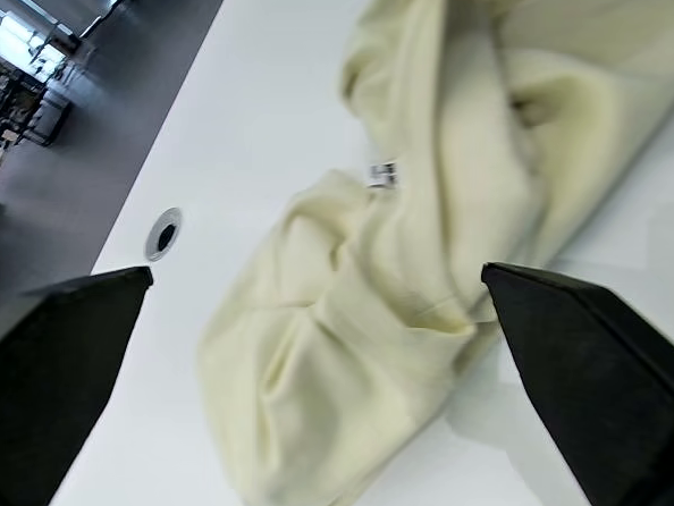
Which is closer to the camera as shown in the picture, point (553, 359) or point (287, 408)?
point (553, 359)

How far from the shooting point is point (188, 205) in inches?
16.35

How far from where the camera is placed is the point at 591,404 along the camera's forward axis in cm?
5.9

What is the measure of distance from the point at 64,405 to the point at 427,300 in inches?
4.74

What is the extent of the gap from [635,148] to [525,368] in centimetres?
12.5

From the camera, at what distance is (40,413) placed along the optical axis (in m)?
0.060

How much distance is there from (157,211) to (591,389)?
1.624ft

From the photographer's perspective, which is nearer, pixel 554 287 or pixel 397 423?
pixel 554 287

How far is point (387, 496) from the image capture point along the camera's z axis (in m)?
0.147

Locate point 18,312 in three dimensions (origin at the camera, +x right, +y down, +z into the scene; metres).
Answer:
(-0.056, 0.011, 0.061)

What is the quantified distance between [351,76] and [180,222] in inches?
10.94

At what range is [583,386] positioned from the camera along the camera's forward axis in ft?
0.199

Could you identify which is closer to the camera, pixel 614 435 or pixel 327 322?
pixel 614 435

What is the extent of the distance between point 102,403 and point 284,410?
8.2cm

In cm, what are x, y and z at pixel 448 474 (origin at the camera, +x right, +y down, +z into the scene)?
(4.7, 9.3, 14.0)

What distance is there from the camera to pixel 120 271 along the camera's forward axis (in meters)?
0.090

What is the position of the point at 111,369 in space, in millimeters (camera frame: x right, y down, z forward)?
(-54, 28, 82)

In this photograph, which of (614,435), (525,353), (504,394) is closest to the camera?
(614,435)

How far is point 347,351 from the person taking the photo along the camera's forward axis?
0.149m

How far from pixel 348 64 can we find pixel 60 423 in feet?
0.756

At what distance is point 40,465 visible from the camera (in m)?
0.059

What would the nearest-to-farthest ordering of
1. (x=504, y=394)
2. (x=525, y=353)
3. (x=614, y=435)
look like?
(x=614, y=435) → (x=525, y=353) → (x=504, y=394)

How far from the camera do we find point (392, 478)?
149 mm
